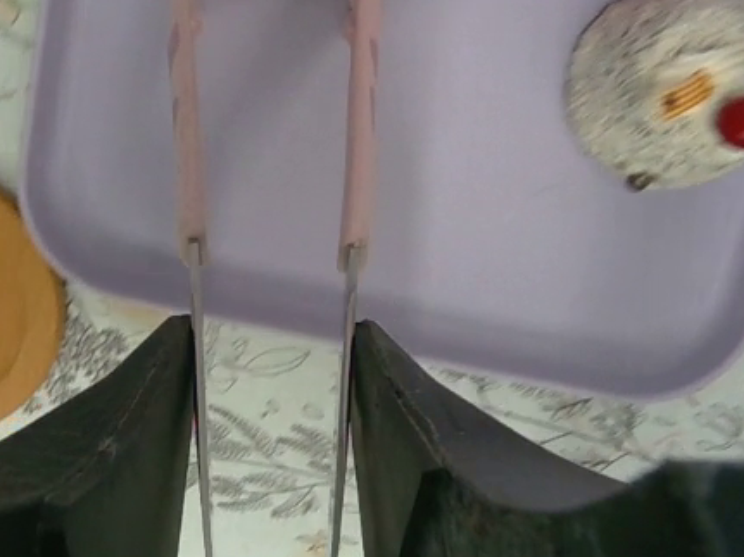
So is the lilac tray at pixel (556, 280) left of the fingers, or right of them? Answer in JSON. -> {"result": "right"}
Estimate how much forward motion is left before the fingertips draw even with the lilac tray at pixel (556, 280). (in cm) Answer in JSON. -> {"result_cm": 5.6}
